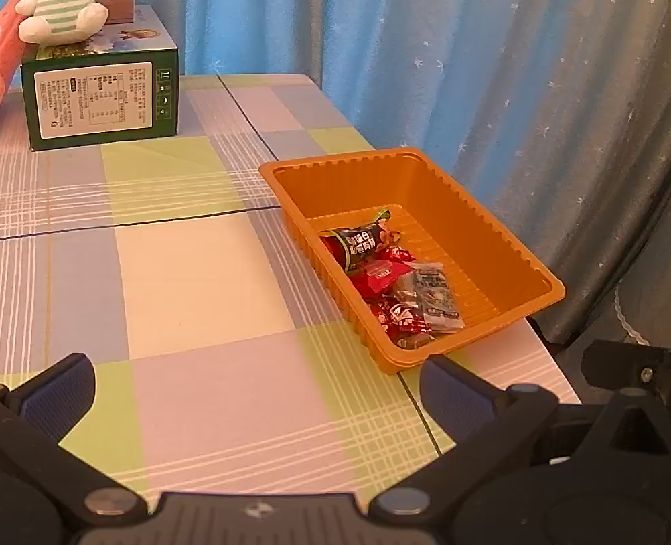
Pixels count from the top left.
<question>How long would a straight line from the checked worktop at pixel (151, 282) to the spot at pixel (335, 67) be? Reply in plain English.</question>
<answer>The distance is about 69.6 cm.</answer>
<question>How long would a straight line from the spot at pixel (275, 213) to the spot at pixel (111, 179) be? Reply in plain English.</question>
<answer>The distance is about 20.2 cm.</answer>
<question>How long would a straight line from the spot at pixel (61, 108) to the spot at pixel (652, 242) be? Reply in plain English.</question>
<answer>The distance is about 138.1 cm.</answer>
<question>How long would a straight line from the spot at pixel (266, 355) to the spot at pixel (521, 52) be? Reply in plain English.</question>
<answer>The distance is about 91.7 cm.</answer>
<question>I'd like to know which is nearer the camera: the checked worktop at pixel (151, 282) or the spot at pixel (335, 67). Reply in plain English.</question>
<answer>The checked worktop at pixel (151, 282).</answer>
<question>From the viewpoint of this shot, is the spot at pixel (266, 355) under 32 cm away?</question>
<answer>no</answer>
